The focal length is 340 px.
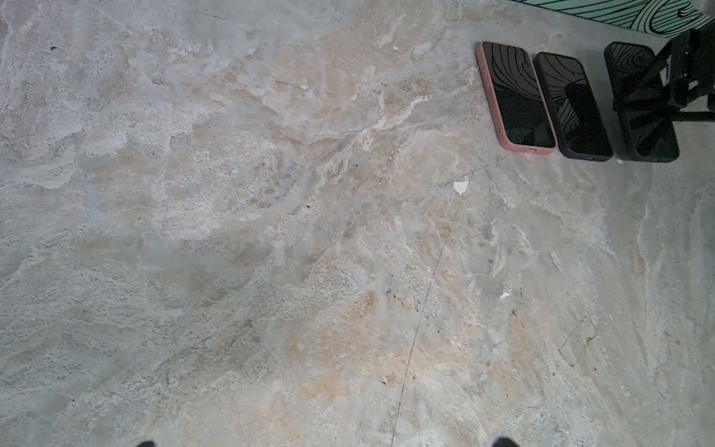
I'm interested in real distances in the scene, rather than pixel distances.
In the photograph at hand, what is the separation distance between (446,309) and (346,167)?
0.513 feet

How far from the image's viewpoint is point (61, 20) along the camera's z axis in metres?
0.307

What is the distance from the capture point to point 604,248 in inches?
15.83

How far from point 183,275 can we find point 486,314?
266 mm

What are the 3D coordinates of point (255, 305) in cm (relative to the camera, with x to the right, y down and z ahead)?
(-8.1, 6.2, 25.6)

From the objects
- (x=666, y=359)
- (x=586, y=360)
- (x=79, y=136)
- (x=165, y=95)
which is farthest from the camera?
(x=666, y=359)

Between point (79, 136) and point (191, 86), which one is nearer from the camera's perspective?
point (79, 136)

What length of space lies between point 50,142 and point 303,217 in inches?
8.36

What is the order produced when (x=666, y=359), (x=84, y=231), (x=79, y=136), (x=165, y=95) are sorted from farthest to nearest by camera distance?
(x=666, y=359) > (x=165, y=95) > (x=79, y=136) > (x=84, y=231)

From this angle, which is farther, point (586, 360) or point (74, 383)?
point (586, 360)

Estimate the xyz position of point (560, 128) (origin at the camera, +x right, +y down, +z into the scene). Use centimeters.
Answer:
(24.2, -10.4, 45.2)

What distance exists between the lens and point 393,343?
0.279m

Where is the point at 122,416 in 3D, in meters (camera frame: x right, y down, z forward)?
(-0.155, 0.119, 0.197)

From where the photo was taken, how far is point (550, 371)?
0.316m

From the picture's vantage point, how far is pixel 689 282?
1.381 feet

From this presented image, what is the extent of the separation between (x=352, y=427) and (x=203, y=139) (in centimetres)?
26.1

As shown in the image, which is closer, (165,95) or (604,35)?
(165,95)

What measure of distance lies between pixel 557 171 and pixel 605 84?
0.202 metres

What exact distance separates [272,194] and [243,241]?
0.050m

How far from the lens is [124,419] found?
7.76 inches

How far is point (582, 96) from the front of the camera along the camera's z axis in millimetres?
489

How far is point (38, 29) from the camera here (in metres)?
0.295

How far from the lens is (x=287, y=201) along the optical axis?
0.303 m
